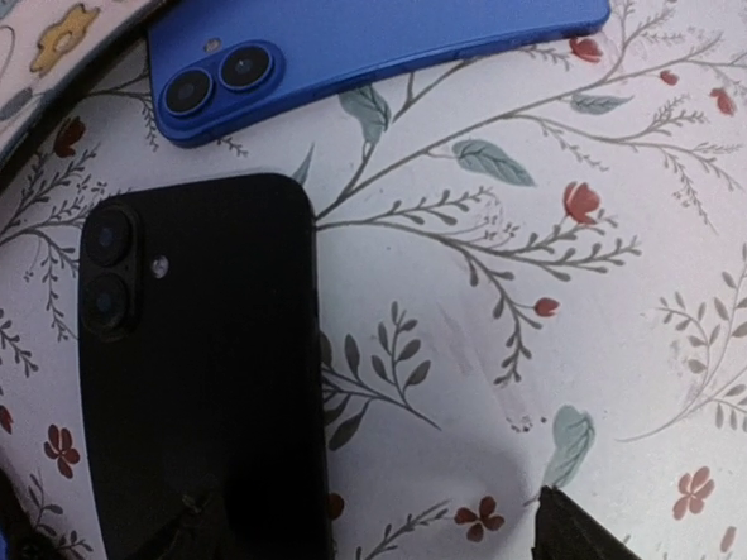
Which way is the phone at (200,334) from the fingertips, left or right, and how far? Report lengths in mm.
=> left: 45 millimetres
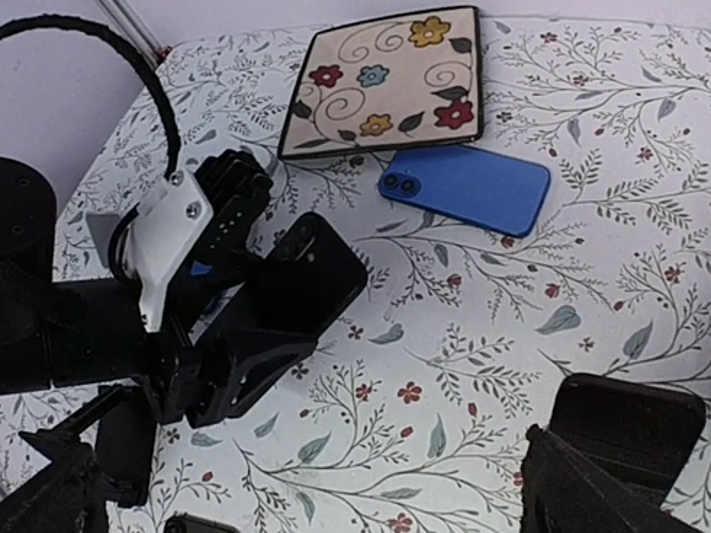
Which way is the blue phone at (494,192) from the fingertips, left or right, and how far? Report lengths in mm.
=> right: 156 millimetres
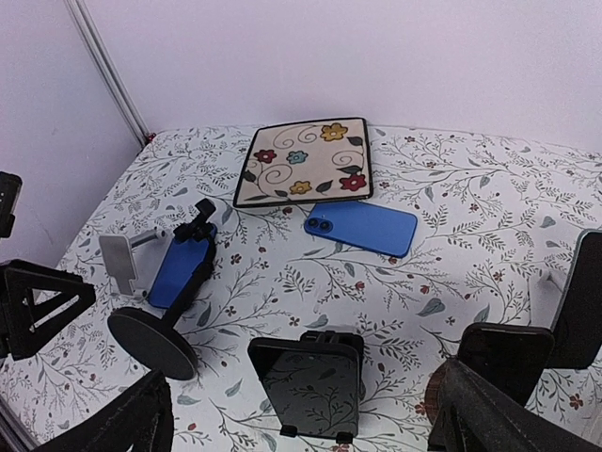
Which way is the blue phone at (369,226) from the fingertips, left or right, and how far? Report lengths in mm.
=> right: 89 millimetres
